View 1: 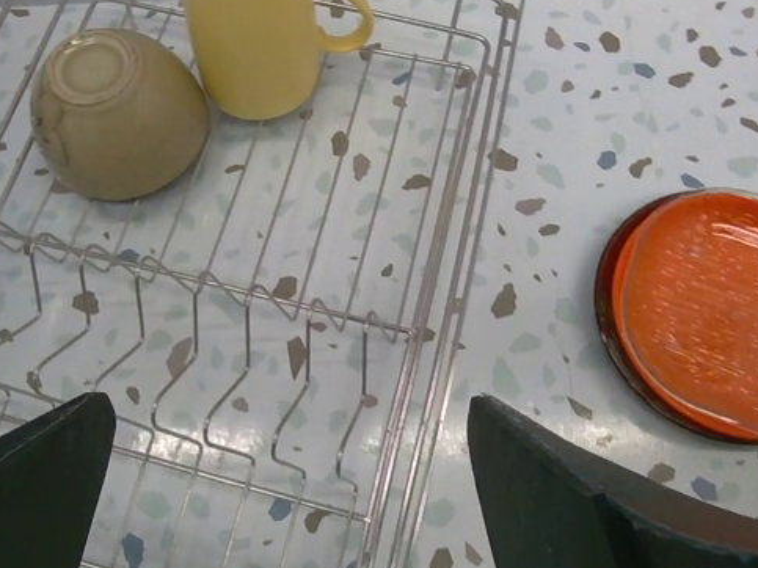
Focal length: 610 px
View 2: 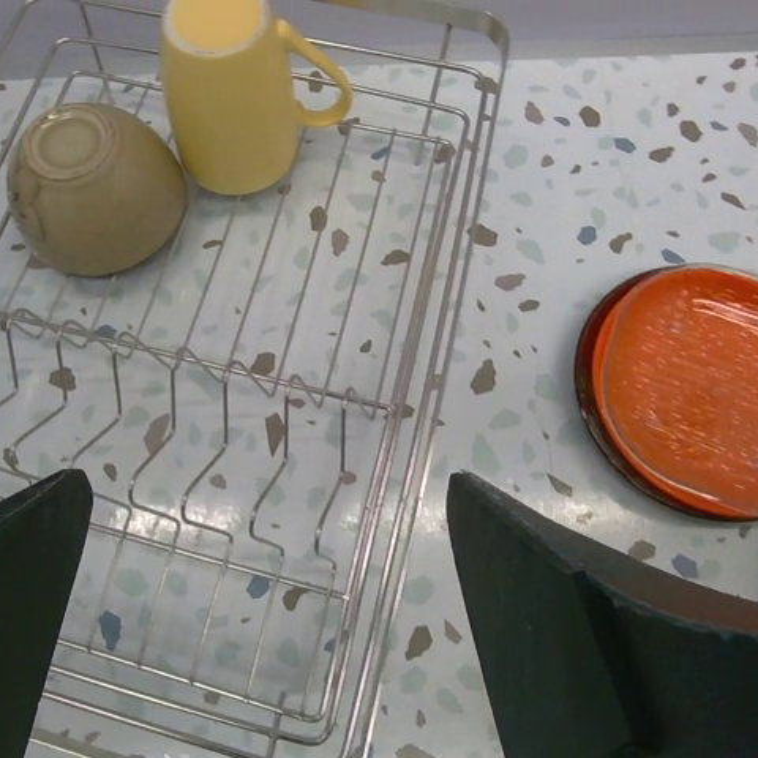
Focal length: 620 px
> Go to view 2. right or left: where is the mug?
left
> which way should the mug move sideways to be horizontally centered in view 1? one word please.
right
